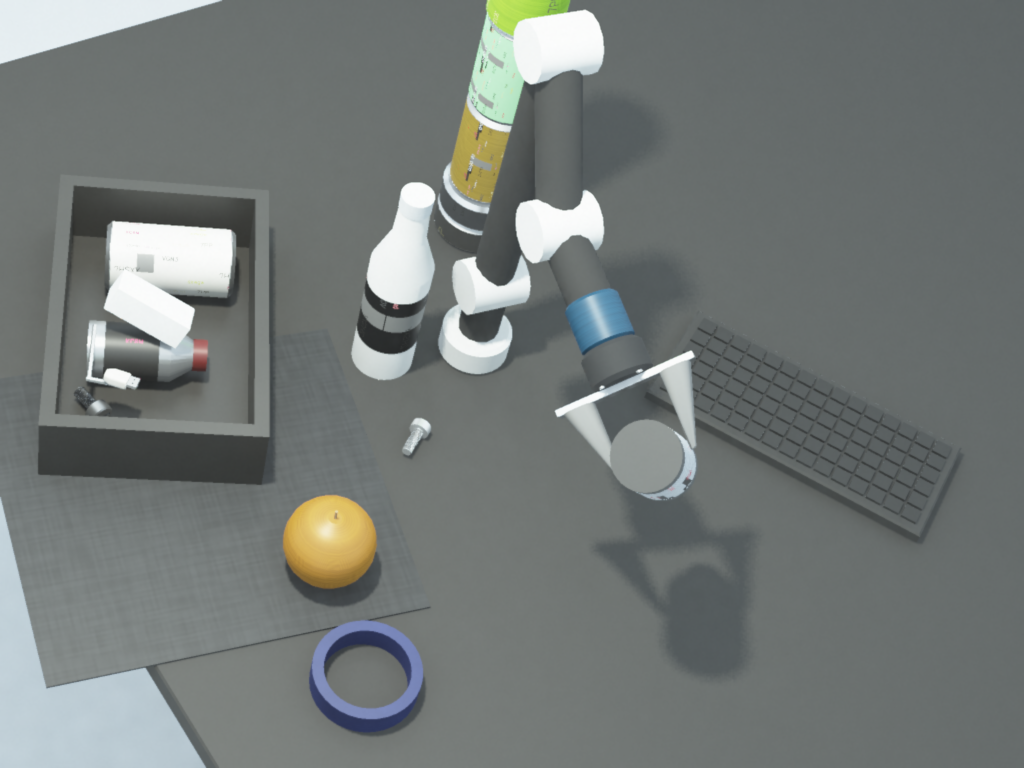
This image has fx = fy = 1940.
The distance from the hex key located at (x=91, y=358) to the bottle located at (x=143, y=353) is 0.05 metres.
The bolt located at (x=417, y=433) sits 1.84 metres from the camera.
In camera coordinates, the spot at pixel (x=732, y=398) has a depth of 1.94 metres.
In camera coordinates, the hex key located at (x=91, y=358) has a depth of 1.76 metres.
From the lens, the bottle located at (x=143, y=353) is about 1.79 metres away.
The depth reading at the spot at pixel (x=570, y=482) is 1.86 metres.
